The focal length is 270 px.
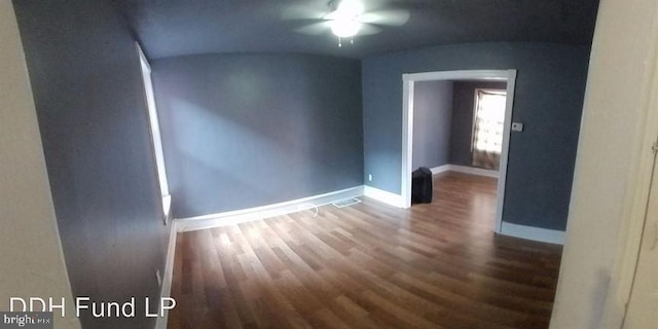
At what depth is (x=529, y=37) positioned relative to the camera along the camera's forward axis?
280cm

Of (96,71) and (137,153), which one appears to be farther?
(137,153)

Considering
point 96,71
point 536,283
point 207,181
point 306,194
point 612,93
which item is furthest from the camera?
point 306,194

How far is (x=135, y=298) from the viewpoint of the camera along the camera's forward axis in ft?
4.49

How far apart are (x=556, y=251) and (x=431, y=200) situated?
184cm

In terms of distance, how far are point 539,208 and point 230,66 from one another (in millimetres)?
4323

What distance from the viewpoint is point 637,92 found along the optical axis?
424 millimetres

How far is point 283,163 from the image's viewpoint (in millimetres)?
4227

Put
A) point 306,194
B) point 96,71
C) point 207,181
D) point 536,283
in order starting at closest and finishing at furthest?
point 96,71 < point 536,283 < point 207,181 < point 306,194

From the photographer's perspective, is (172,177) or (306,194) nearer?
(172,177)

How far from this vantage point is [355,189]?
4949mm

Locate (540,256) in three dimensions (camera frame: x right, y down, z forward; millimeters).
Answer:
(2255, 982, 2850)

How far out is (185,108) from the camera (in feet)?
11.6

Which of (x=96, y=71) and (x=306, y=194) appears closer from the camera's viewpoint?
(x=96, y=71)

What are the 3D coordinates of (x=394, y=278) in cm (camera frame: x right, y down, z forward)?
(62, 108, 254)

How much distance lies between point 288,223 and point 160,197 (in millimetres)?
1732

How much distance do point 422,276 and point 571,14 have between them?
250 centimetres

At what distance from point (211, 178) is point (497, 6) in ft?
12.3

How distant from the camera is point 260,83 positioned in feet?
12.8

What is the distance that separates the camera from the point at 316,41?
10.8 feet

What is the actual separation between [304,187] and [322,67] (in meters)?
1.97

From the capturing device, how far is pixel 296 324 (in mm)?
2006

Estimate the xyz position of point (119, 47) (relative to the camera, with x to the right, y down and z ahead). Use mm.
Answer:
(-1306, -728, 1666)
